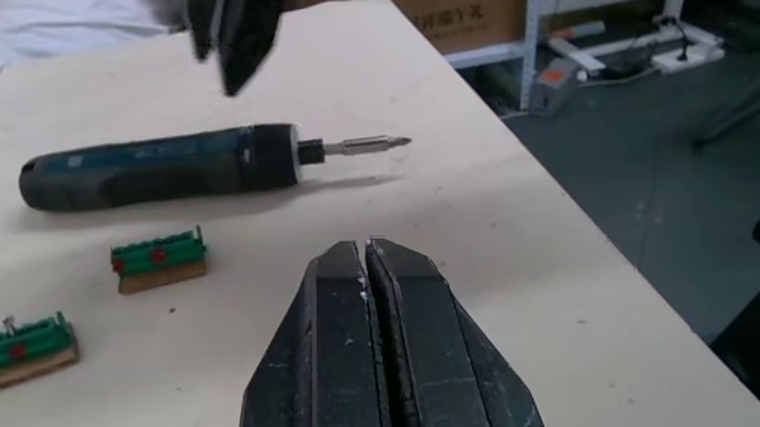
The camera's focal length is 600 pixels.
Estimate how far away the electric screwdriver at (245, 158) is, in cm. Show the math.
Physical size ≈ 23.4 cm
Edge pixels: (19, 185), (409, 140)
Size in pixels = sqrt((409 - 19)^2 + (185 - 140)^2) = 393 px
Distance = focal length * physical size / size in pixels = 600 * 23.4 / 393 = 35.7 cm
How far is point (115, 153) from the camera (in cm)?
34.7
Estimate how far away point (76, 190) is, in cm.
34.8
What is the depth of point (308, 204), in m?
0.334
